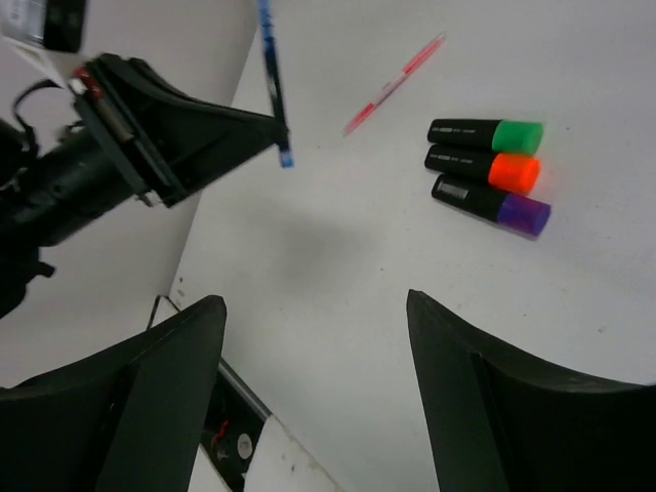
### Distance between end-effector fingertips and the thin pink-red pen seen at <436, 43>?
A: 44.9 in
B: 25.7 in
C: 14.7 in
D: 78.6 in
C

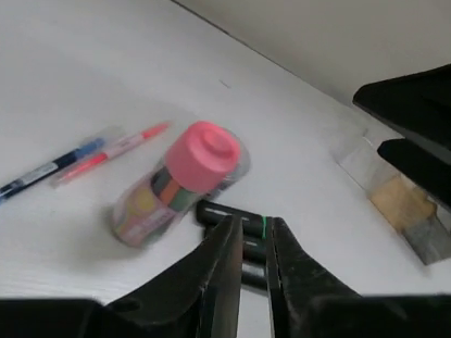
### Distance between end-effector fingertips and the pink-red pen?
A: 21.6 in
B: 10.7 in
C: 5.3 in
B

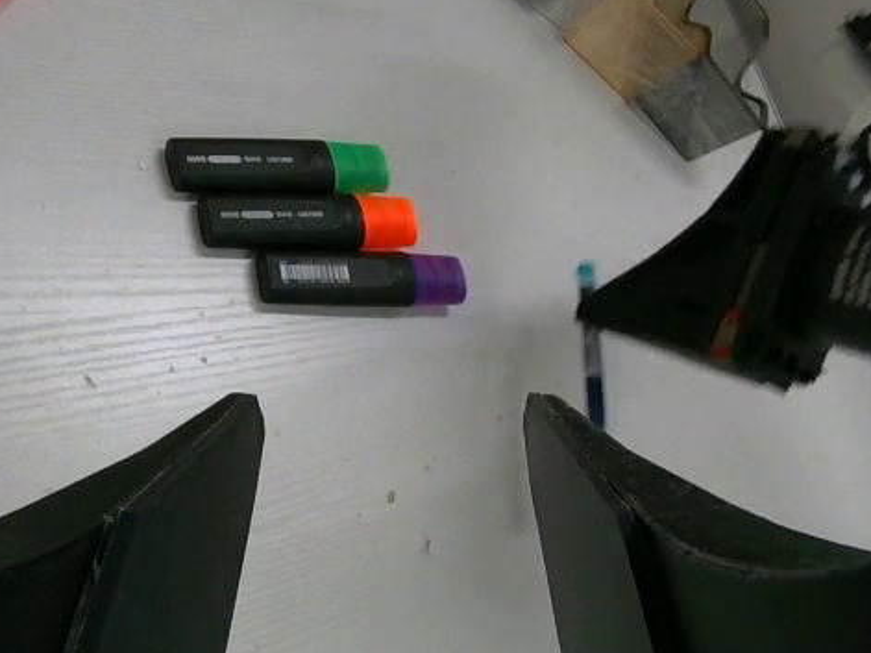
### Distance between end-effector fingertips and the purple marker seen at <293, 280>?
A: 3.4 in
B: 6.6 in
C: 0.9 in
D: 1.8 in
B

